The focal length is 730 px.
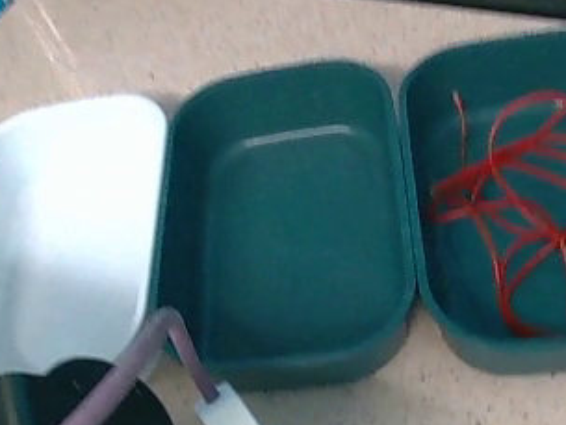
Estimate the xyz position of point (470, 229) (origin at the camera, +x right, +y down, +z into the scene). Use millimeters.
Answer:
(130, 12, 503)

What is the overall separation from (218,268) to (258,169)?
3.69 inches

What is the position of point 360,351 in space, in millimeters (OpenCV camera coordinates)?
(43, 78, 400)

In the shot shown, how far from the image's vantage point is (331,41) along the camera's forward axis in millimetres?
660

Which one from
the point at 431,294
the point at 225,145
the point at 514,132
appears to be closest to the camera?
the point at 431,294

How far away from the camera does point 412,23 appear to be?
25.67 inches

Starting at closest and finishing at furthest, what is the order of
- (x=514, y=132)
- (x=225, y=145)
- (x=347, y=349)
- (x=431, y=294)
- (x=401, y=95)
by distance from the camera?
(x=347, y=349) < (x=431, y=294) < (x=401, y=95) < (x=514, y=132) < (x=225, y=145)

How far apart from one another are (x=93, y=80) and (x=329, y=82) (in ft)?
0.854

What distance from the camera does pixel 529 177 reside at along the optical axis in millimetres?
519

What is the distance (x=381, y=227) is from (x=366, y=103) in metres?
0.097

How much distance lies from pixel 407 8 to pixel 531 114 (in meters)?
0.175

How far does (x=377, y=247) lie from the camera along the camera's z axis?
0.510m

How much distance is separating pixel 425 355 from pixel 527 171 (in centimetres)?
16.0

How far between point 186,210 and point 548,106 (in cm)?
28.1

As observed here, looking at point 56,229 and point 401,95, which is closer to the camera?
point 401,95

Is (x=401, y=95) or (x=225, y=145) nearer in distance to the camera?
(x=401, y=95)

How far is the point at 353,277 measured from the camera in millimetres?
501

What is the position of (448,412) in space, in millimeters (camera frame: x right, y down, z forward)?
(100, 122, 434)

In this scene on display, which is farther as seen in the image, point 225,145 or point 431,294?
point 225,145

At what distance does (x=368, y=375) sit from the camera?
0.452 m

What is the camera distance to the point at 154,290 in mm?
453

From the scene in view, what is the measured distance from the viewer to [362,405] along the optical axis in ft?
1.469

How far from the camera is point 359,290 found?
49.3 centimetres
